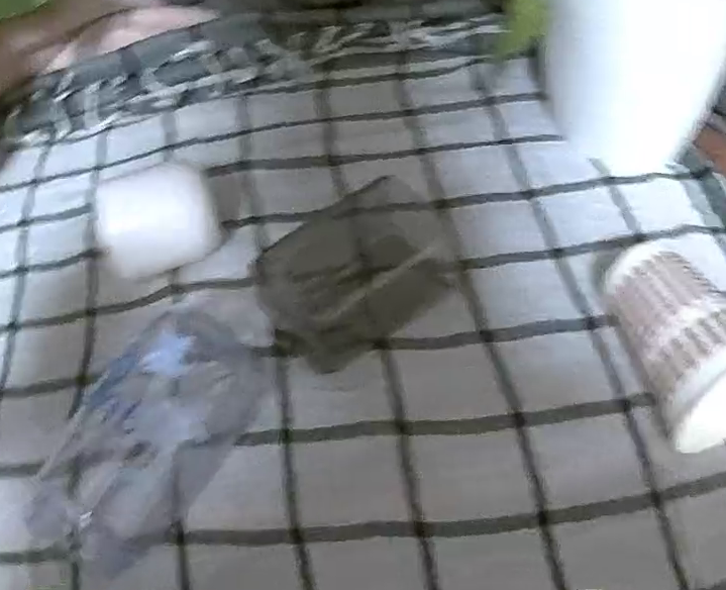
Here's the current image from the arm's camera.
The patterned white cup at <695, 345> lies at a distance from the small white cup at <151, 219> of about 11.5 in.
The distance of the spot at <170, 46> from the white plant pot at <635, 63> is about 14.4 in.
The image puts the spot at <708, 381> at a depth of 9.5 in.
